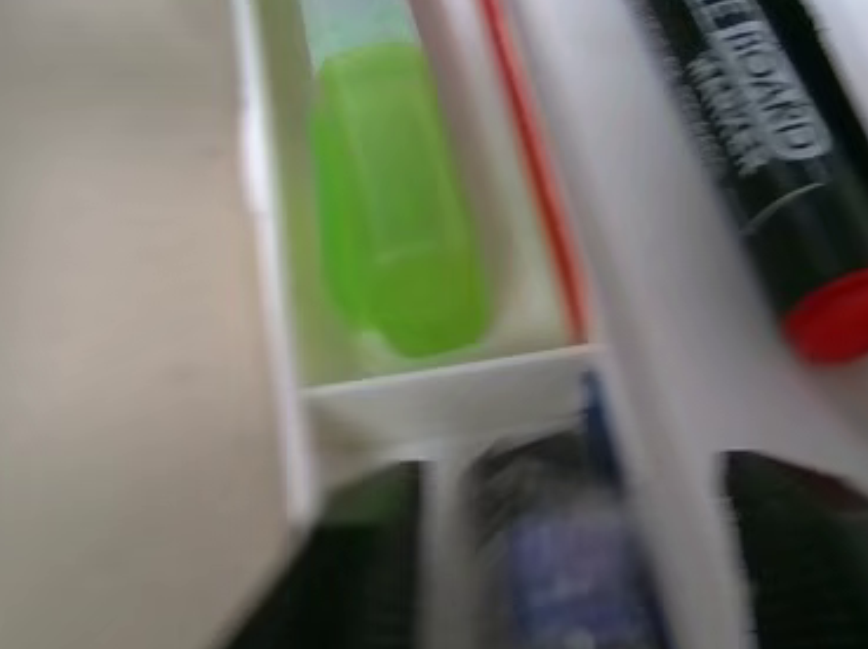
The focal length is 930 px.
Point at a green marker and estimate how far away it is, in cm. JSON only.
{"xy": [401, 255], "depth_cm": 11.5}
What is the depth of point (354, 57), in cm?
12.7
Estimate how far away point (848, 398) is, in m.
0.127
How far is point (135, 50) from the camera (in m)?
0.157
